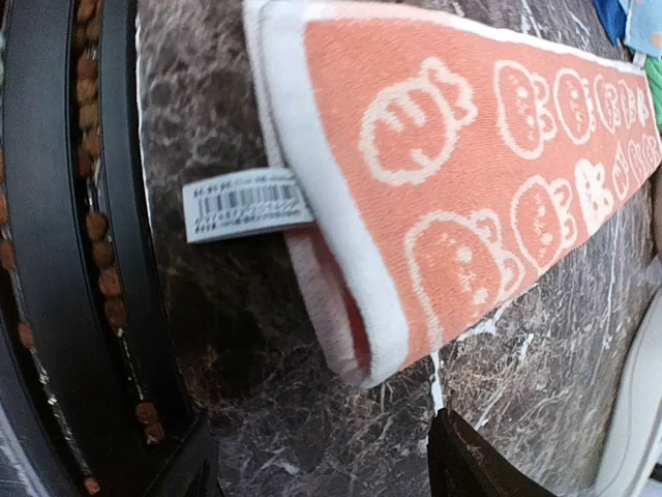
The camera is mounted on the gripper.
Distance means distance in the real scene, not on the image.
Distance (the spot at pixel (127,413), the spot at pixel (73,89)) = 96 millimetres
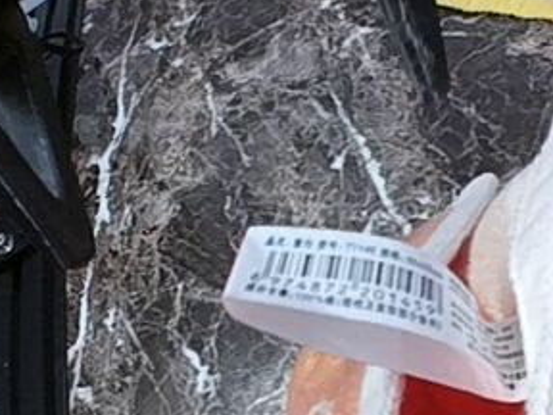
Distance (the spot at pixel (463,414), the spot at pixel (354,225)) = 200 millimetres
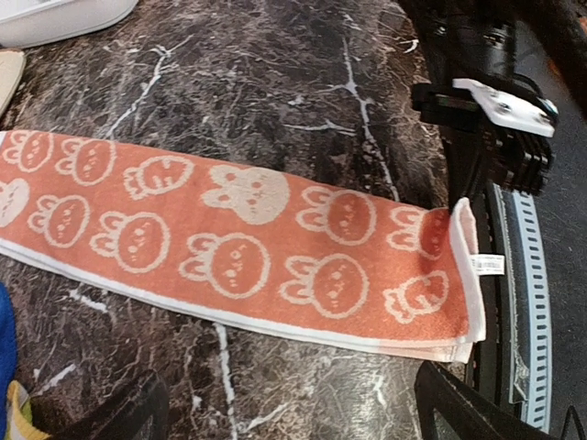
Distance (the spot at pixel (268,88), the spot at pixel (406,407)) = 325 millimetres
